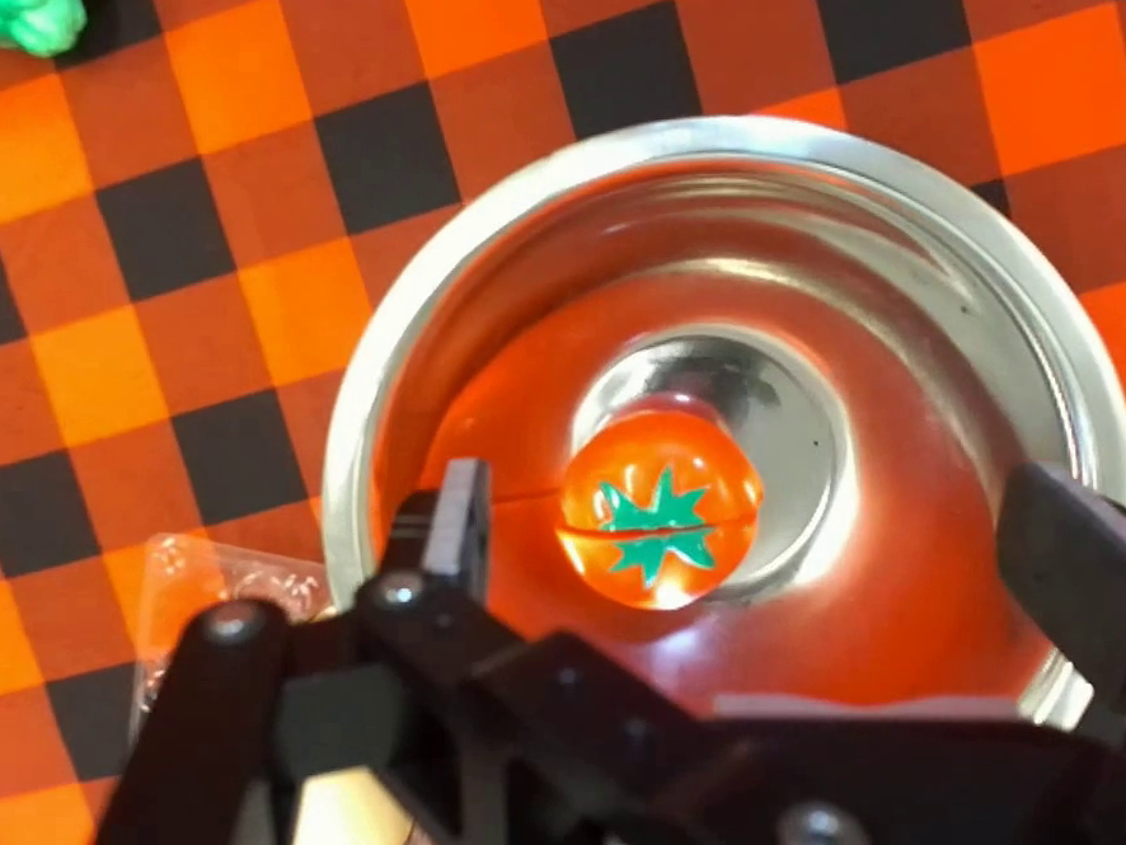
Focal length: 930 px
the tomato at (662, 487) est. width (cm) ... 5.9
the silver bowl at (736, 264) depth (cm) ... 26.4
